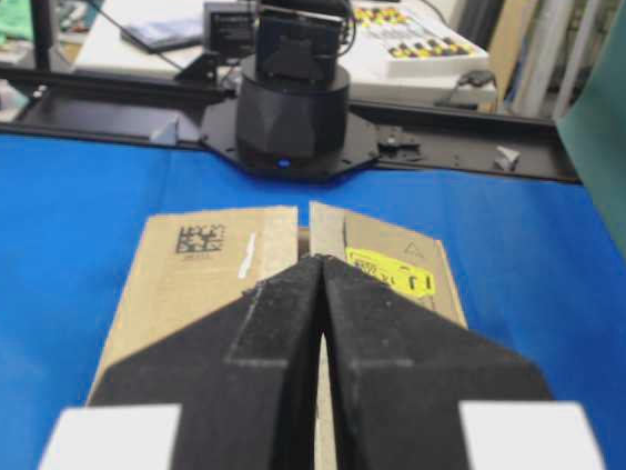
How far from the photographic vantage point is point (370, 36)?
1.331 m

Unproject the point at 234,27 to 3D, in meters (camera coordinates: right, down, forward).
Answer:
(-0.125, -0.333, 1.164)

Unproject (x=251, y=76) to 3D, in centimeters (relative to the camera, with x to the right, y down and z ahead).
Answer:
(-6.4, -16.6, 75.8)

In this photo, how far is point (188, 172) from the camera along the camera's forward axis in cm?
77.3

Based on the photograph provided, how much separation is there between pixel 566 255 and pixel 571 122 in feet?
0.913

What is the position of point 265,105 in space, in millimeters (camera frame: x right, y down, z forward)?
(-49, -135, 755)

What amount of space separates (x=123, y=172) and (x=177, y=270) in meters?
0.344

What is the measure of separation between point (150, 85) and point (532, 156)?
49.6 cm

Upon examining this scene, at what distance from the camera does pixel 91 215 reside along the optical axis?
68.5 cm

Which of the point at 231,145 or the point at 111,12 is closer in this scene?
the point at 231,145

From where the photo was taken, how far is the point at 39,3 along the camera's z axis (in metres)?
0.958

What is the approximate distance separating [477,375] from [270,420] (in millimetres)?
29

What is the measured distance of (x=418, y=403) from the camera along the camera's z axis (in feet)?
0.284

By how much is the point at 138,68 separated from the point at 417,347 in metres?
1.042

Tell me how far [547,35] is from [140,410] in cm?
297.3

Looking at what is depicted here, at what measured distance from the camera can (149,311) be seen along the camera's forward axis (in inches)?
16.27

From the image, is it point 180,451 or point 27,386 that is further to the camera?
point 27,386

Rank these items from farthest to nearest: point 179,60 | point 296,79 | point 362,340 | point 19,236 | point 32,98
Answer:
point 179,60
point 32,98
point 296,79
point 19,236
point 362,340

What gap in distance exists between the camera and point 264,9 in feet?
2.321

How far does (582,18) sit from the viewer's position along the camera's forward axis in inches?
115.66

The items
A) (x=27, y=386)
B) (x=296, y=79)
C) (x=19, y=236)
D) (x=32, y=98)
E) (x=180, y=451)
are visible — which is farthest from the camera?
(x=32, y=98)

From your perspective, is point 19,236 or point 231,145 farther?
point 231,145

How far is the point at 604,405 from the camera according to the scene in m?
0.538
